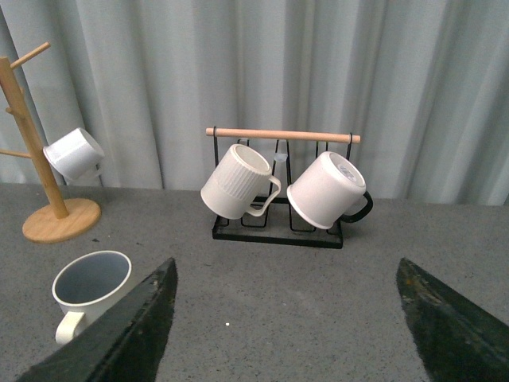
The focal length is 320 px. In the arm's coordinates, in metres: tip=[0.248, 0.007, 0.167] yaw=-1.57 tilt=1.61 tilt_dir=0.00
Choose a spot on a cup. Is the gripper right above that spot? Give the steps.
Cup: pixel (242, 173)
Spot straight below the gripper: below the image
Offset right in the image ~ -0.030 m
Offset up in the image ~ 0.350 m
Image right, in the arm's axes = (cos(yaw), sin(yaw)) = (cos(-1.57), sin(-1.57)) = (0.001, -1.000)
Image up, in the arm's axes = (-sin(yaw), cos(yaw)) = (1.000, 0.001)
Move = offset right * image right + offset up * image up = -0.030 * (0.001, -1.000) + 0.350 * (1.000, 0.001) = (0.350, 0.030) m
Goal = tip + move = (0.248, 0.007) + (0.350, 0.030) = (0.598, 0.037) m
Distance to move = sqrt(0.350**2 + 0.030**2) = 0.351 m
Lined up (within 0.02 m)? 0.351 >= 0.02, so no
